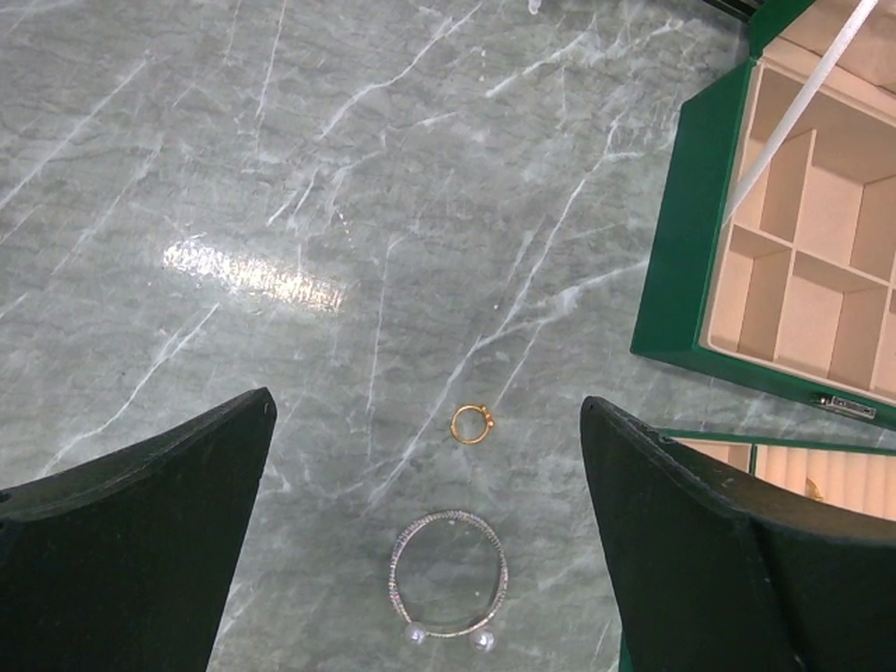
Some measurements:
On the horizontal axis of the image, the box at 773,300 is positioned relative to the gripper on the right.
Looking at the image, the lid at 809,24 is positioned relative to the box at 773,300 in this vertical direction: up.
Direction to move the gripper sideways, away from the lid at 809,24: left.
